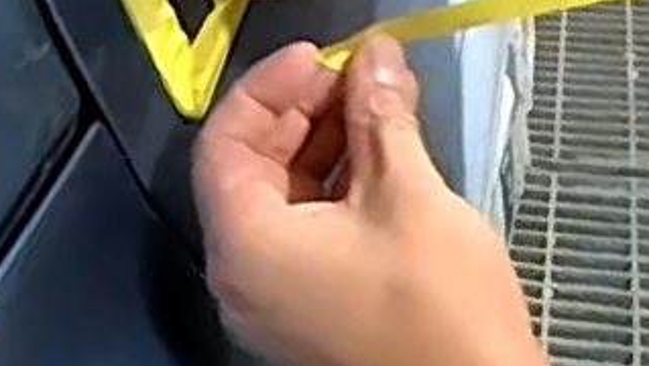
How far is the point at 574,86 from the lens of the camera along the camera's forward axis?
7.085 ft

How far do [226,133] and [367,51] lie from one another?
4.9 centimetres

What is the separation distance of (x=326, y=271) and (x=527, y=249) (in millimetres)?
1613

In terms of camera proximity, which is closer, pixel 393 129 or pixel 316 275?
pixel 316 275

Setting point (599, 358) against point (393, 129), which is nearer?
point (393, 129)

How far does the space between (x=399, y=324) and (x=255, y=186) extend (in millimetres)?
56

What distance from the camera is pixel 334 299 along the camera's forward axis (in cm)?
29.4

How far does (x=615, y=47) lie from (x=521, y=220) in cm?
48.0

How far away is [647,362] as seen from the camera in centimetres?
169.2

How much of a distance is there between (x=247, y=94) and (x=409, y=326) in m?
0.089

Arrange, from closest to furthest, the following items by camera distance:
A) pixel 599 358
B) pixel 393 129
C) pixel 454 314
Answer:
pixel 454 314 < pixel 393 129 < pixel 599 358

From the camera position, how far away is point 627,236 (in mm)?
1885

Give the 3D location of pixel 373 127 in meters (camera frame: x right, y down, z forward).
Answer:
(0.014, -0.016, 0.327)

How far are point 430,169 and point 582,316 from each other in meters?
1.511

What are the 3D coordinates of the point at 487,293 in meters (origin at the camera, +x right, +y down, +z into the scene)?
(0.042, 0.028, 0.294)

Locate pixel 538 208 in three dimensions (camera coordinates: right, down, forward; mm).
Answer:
(364, 43, 1954)

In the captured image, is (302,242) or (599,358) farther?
(599,358)

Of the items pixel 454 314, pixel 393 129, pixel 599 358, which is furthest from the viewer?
pixel 599 358

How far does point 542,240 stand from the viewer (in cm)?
190.0

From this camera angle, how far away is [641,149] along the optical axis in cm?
203.1

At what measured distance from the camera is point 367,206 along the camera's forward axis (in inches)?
12.05

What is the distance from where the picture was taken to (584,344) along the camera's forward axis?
1.715 m

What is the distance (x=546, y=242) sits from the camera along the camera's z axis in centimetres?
189.4
